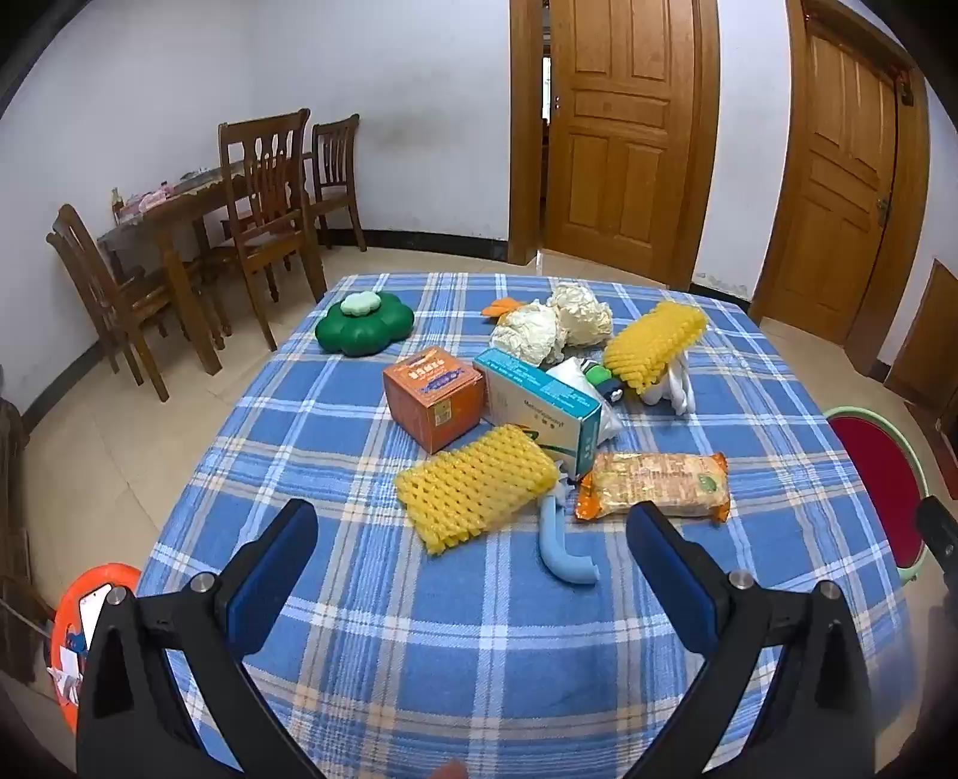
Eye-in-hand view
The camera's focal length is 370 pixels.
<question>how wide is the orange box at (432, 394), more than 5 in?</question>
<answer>no</answer>
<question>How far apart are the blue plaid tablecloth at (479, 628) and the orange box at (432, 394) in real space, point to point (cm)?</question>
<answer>approximately 13.1 cm</answer>
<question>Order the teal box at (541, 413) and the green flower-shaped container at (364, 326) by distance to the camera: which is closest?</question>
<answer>the teal box</answer>
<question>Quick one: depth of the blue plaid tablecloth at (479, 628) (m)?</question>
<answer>approximately 0.152 m</answer>
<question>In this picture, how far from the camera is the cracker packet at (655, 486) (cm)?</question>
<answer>approximately 19.0 cm</answer>
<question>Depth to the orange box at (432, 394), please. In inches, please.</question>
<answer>approximately 8.4 in</answer>
